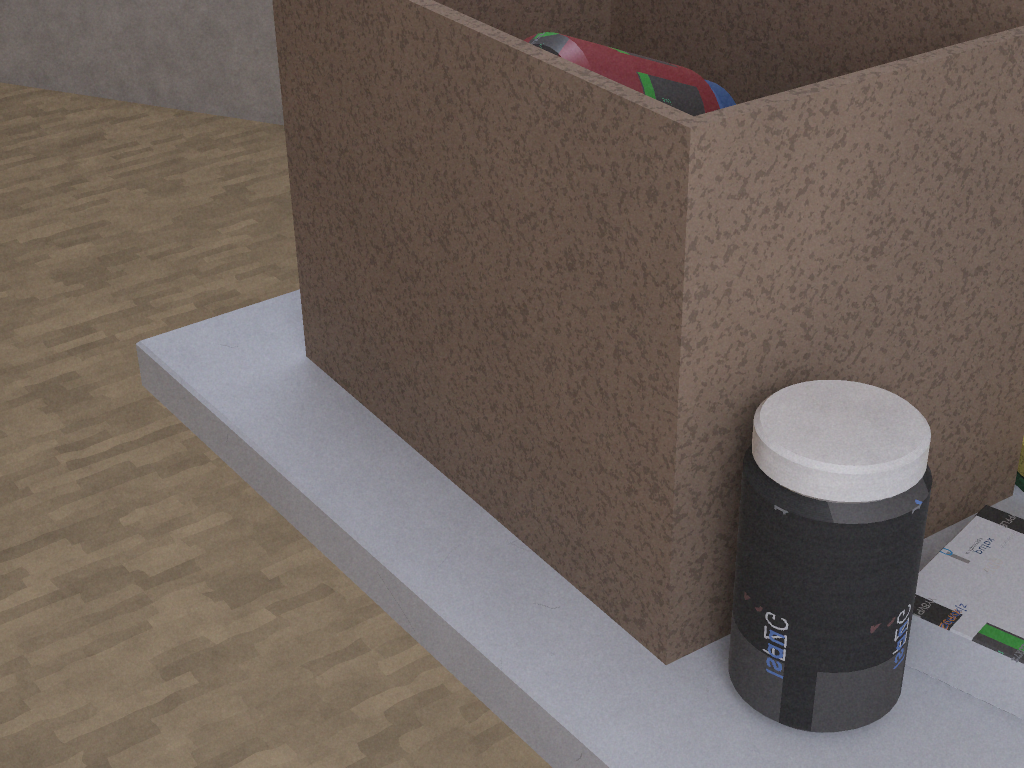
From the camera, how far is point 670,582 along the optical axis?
0.576 meters

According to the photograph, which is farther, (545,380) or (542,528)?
(542,528)

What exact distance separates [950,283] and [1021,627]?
13.3 centimetres

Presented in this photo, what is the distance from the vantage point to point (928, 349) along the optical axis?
0.607 meters

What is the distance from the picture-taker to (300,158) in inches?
29.20

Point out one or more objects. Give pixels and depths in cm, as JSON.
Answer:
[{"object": "jar", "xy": [828, 554], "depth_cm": 51.5}]

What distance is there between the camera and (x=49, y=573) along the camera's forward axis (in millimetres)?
2161

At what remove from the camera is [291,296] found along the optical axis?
871 mm

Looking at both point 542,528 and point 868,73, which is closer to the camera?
point 868,73

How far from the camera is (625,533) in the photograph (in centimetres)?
59.2

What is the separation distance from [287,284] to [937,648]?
96.08 inches

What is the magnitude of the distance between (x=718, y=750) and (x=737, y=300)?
16.3 centimetres

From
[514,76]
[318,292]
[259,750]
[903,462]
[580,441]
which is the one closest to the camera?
[903,462]

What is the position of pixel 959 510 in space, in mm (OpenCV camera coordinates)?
(195, 55, 671)

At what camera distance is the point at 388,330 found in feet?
2.350

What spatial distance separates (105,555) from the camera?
219.5 cm

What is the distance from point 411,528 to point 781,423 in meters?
0.210

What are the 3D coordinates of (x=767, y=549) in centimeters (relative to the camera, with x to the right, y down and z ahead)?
(8.8, 5.7, 52.9)
